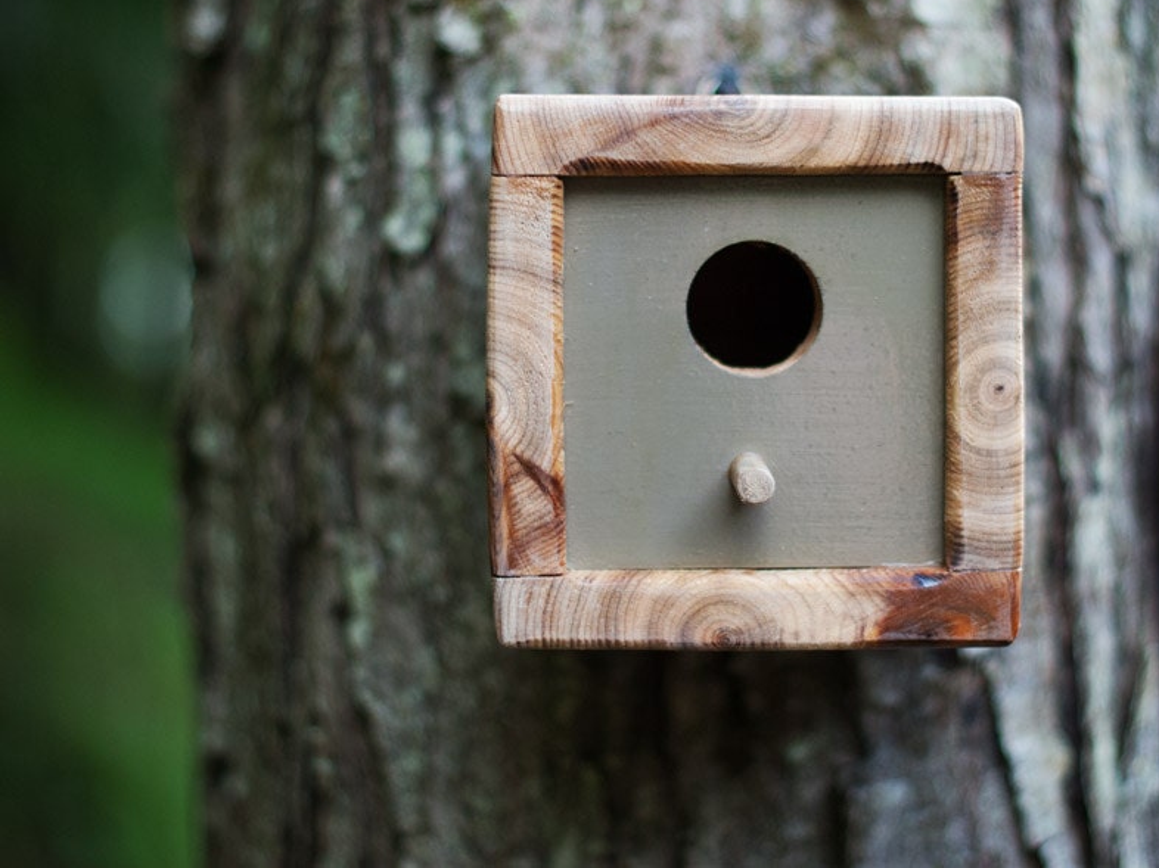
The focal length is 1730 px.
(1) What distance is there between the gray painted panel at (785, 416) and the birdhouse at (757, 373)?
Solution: Best guess: 0.013 m.
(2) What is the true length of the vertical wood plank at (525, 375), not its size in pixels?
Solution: It's about 0.099 m long.
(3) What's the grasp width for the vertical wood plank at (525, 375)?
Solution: 0.018 m or so.
